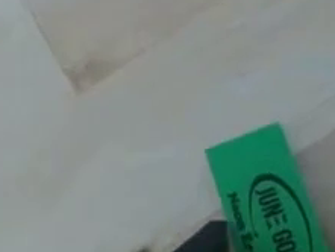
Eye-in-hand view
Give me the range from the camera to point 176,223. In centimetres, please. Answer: 11.0
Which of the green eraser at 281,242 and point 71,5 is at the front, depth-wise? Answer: green eraser at 281,242
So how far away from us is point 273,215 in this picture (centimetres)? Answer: 9.8
